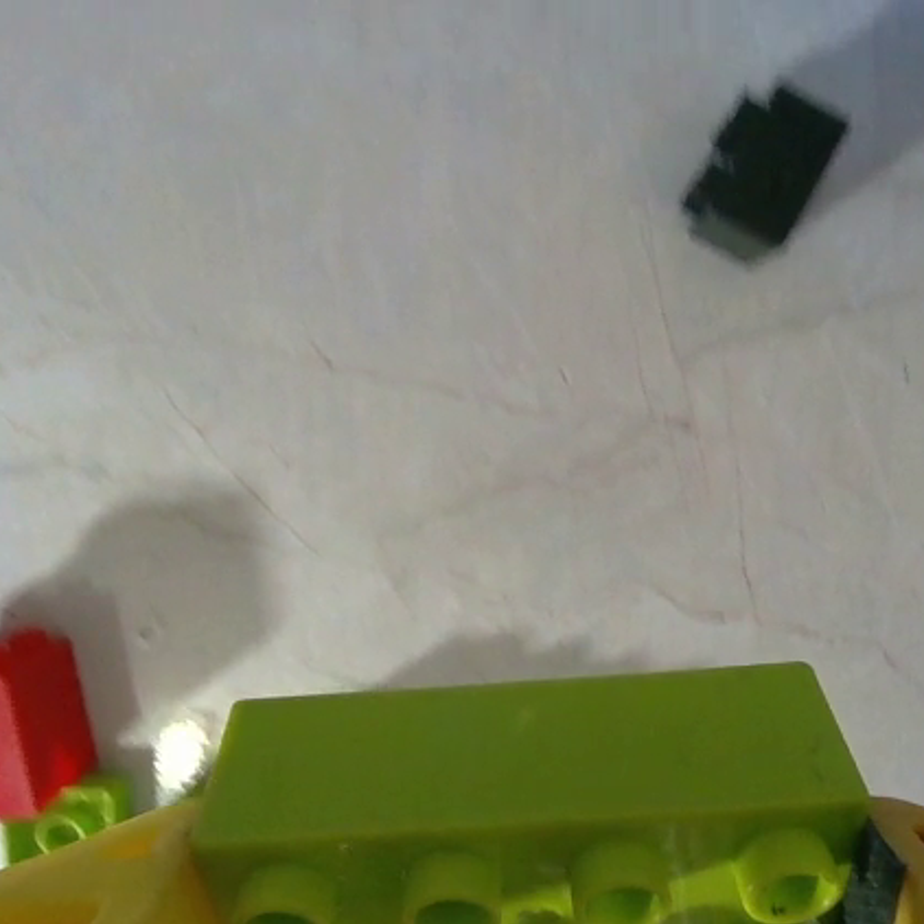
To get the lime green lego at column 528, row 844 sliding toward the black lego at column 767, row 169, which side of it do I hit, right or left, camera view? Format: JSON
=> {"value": "left"}
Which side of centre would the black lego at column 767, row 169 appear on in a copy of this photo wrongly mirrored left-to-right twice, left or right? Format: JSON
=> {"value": "right"}
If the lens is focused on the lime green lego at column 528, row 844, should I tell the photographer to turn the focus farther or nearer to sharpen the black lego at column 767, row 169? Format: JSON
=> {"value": "farther"}
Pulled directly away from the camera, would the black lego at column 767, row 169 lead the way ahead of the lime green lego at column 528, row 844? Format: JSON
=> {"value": "yes"}
